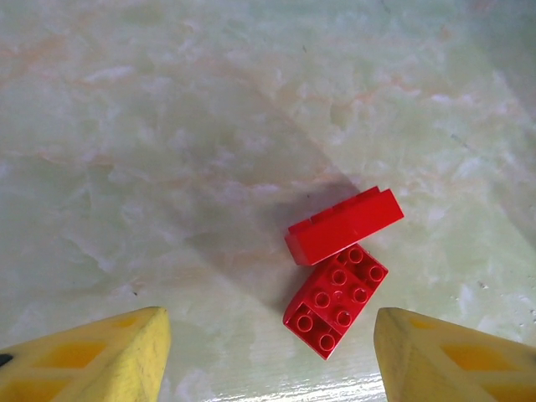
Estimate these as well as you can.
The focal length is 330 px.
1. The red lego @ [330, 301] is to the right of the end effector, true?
yes
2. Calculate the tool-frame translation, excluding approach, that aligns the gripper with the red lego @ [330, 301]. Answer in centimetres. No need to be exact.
right 3cm / down 7cm
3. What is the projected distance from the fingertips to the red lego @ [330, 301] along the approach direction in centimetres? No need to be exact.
approximately 7cm
